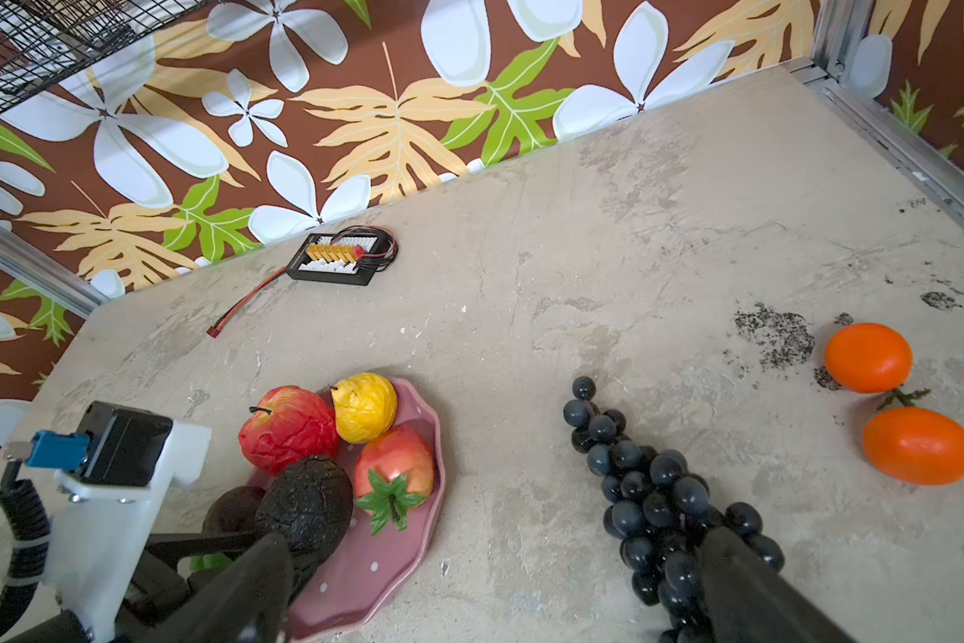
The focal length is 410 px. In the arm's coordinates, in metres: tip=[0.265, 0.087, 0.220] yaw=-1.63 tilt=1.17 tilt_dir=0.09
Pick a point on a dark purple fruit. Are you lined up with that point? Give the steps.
Dark purple fruit: pixel (743, 519)
Going straight down, the gripper lands at: (606, 638)
Offset right in the picture ≈ 0.086 m
Offset up in the picture ≈ 0.044 m
Picture right, in the arm's axes = (cos(yaw), sin(yaw)) = (cos(-1.63), sin(-1.63)) = (-0.059, -0.998)
Picture up, in the arm's axes = (-sin(yaw), cos(yaw)) = (0.998, -0.059)
Move = offset right × picture right + offset up × picture up = 0.086 × (-0.059, -0.998) + 0.044 × (0.998, -0.059) = (0.039, -0.088) m
Target = tip + move = (0.265, 0.087) + (0.039, -0.088) = (0.304, -0.001) m
Length of the move = √(0.039² + (-0.088)²) = 0.096 m
Lined up (within 0.02 m)? 0.096 ≥ 0.02, so no
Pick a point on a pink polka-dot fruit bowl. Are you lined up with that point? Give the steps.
Pink polka-dot fruit bowl: pixel (368, 565)
Going straight down, the gripper lands at: (606, 638)
Offset right in the picture ≈ -0.166 m
Offset up in the picture ≈ 0.043 m
Picture right, in the arm's axes = (cos(yaw), sin(yaw)) = (cos(-1.63), sin(-1.63)) = (-0.059, -0.998)
Picture up, in the arm's axes = (-sin(yaw), cos(yaw)) = (0.998, -0.059)
Move = offset right × picture right + offset up × picture up = -0.166 × (-0.059, -0.998) + 0.043 × (0.998, -0.059) = (0.053, 0.163) m
Target = tip + move = (0.265, 0.087) + (0.053, 0.163) = (0.318, 0.250) m
Length of the move = √(0.053² + 0.163²) = 0.171 m
Lined up (within 0.02 m)? 0.171 ≥ 0.02, so no
